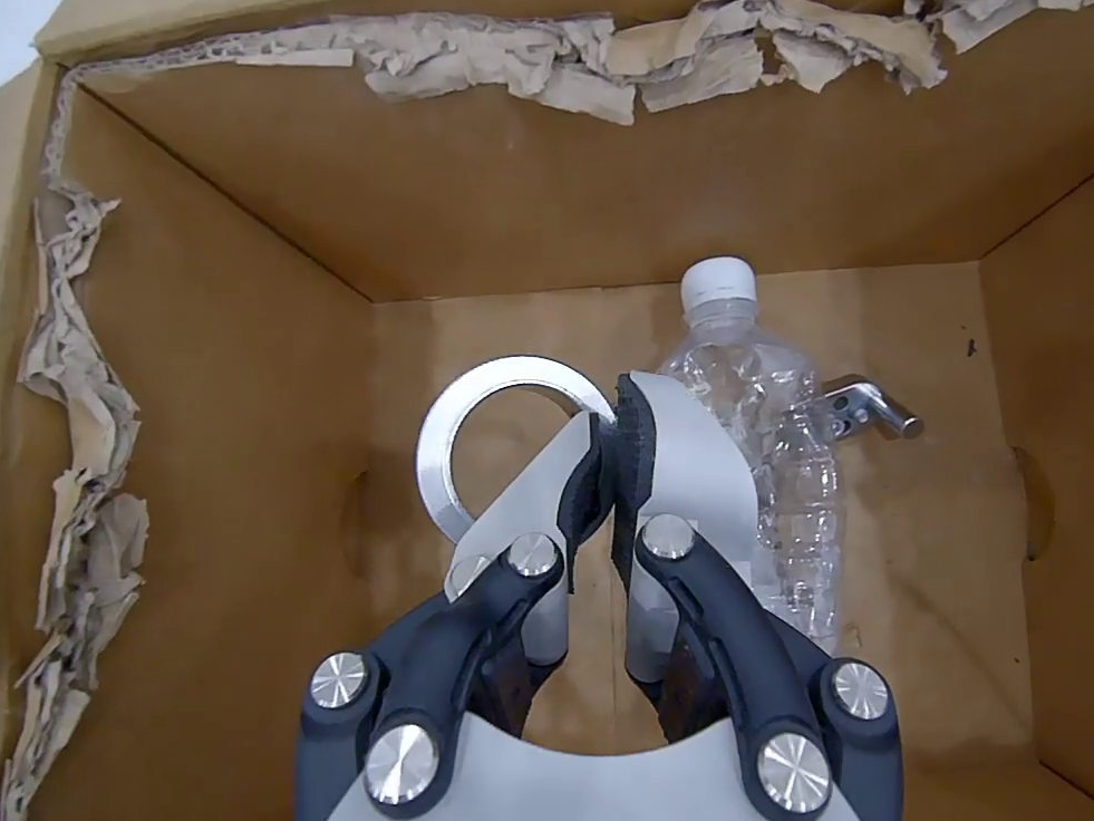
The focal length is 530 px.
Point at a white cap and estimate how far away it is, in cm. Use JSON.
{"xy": [726, 277], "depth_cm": 21.3}
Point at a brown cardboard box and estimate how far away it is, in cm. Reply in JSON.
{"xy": [969, 269], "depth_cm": 25.3}
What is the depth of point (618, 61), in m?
0.121
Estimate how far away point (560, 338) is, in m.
0.267
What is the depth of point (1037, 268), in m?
0.213
